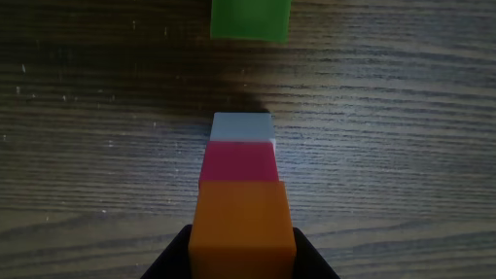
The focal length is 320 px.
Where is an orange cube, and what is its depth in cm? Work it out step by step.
Position in the image: (240, 246)
Opposite edges: (190, 242), (294, 242)
Size in the image = 294 − 190 = 104 px
Actual size ≈ 2.6 cm
Depth = focal length × actual size / size in the image = 320 × 2.6 / 104 = 8.0 cm
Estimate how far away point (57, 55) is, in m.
0.13
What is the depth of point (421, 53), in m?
0.13
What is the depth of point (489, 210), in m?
0.17
